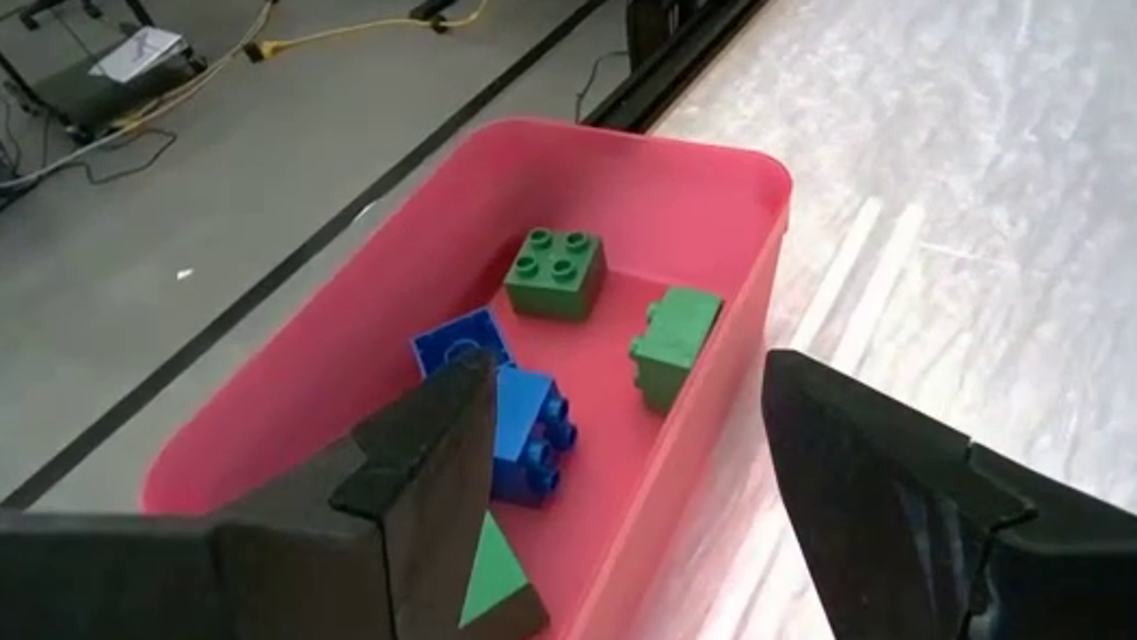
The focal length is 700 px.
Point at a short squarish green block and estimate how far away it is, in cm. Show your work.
Position in the image: (556, 271)
Edge pixels: (509, 271), (602, 277)
Span in the image = √((602 − 509)² + (277 − 271)²) = 93 px
Real span ≈ 3.8 cm
Depth = focal length × real span / span in the image = 700 × 3.8 / 93 = 28.6 cm
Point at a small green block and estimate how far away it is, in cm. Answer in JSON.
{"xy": [500, 612], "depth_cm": 18.5}
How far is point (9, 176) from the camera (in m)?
2.392
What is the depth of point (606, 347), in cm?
27.3
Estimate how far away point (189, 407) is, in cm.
148.5
